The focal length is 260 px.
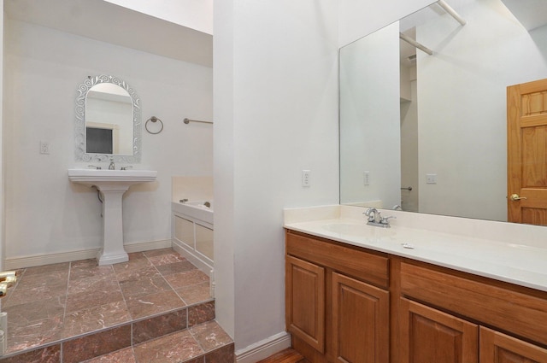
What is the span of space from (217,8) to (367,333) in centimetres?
206

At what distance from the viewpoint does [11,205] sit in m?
2.46

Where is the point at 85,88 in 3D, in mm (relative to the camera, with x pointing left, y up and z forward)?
(2009, 993, 2777)

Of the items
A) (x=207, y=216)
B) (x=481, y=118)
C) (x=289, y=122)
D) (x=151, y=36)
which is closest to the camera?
(x=481, y=118)

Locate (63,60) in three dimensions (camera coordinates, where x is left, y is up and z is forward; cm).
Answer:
(216, 125, 268)

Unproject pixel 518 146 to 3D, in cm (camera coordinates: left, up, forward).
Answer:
(-119, 17, 127)

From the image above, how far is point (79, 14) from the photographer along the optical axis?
2.40 meters

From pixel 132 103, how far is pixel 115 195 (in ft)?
3.58

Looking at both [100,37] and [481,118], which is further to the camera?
[100,37]

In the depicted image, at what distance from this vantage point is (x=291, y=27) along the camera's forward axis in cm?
175

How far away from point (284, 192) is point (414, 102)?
104 cm

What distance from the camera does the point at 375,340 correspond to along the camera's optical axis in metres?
1.20

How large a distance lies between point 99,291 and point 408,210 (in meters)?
2.31

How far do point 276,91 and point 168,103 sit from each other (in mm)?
2090

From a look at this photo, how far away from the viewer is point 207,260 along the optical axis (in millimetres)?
2354

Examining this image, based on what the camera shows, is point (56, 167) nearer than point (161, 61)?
Yes

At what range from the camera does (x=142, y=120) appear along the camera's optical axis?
3.07 m

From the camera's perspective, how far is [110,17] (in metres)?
2.43

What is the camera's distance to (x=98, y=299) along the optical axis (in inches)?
73.0

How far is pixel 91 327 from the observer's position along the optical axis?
1507 millimetres

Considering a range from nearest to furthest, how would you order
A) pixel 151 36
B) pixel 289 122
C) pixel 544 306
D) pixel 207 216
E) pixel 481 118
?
pixel 544 306
pixel 481 118
pixel 289 122
pixel 207 216
pixel 151 36

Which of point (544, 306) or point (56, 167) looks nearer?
point (544, 306)

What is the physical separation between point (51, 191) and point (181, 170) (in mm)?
1312
